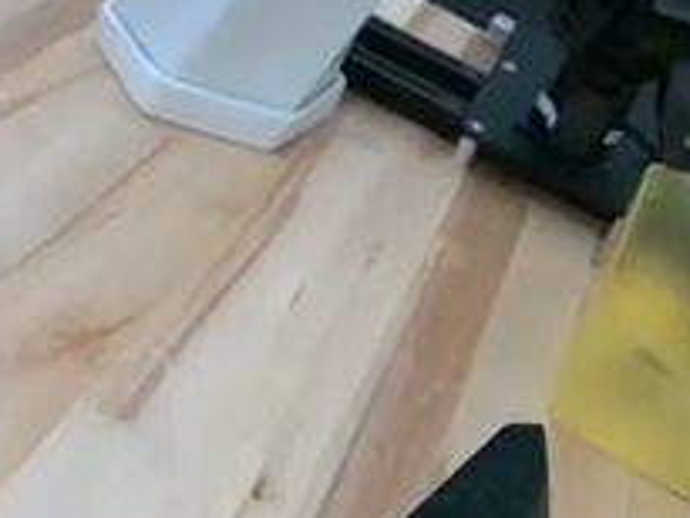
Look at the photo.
Find the depth of pixel x=287, y=412. (in inches) Use a full sentence.
=> The estimated depth of pixel x=287, y=412 from the camera is 17.7 inches.
Let me know the depth of pixel x=331, y=220. (in inches) Use a full sentence.
=> In this image, the depth of pixel x=331, y=220 is roughly 22.3 inches.
From the camera, how far is pixel x=146, y=210? (in inches) Use a full sentence.
=> The z-distance from the camera to pixel x=146, y=210 is 20.5 inches.
Find the distance between pixel x=210, y=206 and the camera. (in inches) Use a full sentence.
=> The camera sees pixel x=210, y=206 at a depth of 21.3 inches.
Depth to pixel x=587, y=459, please. (in inches) Use a full sentence.
=> The camera is separated from pixel x=587, y=459 by 19.2 inches.
How far into the scene is pixel x=520, y=459, counting from the camera? (in inches) Use a full sentence.
=> The z-distance from the camera to pixel x=520, y=459 is 3.8 inches.
